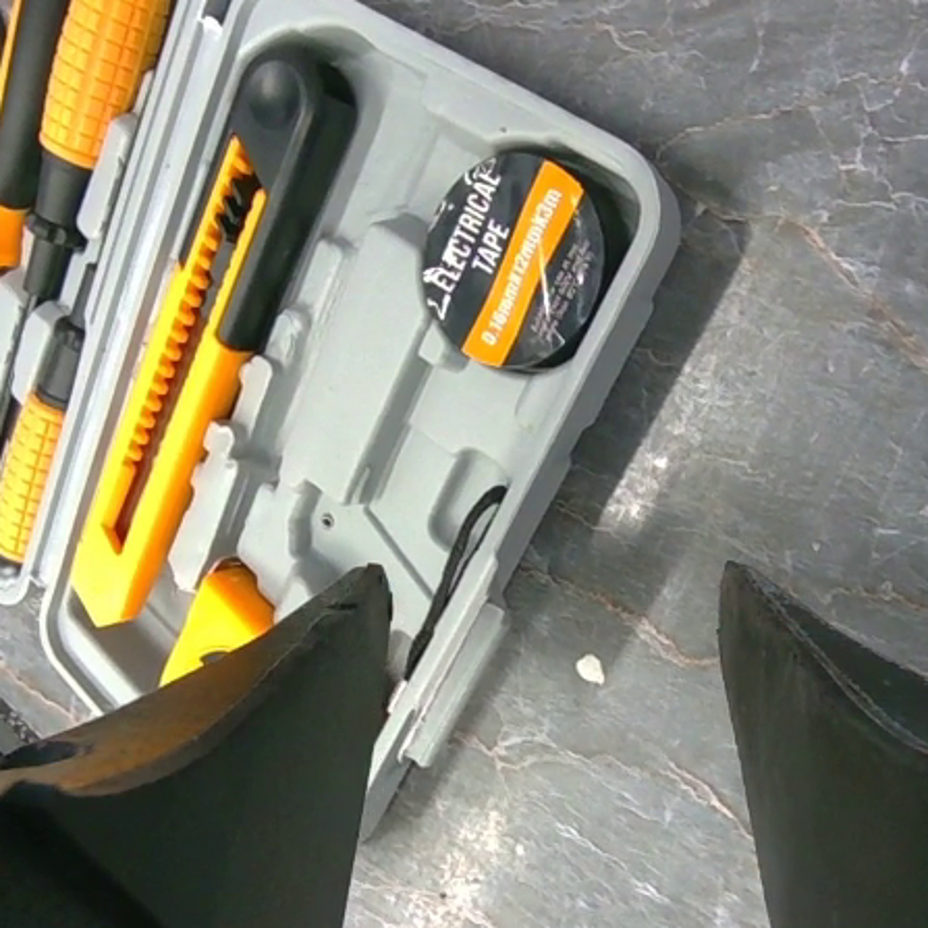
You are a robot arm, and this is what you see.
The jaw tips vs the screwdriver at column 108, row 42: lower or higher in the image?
lower
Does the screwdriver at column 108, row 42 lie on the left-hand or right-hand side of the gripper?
left
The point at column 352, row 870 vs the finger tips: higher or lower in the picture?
lower
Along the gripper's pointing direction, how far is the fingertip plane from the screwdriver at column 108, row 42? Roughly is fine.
0.15 m
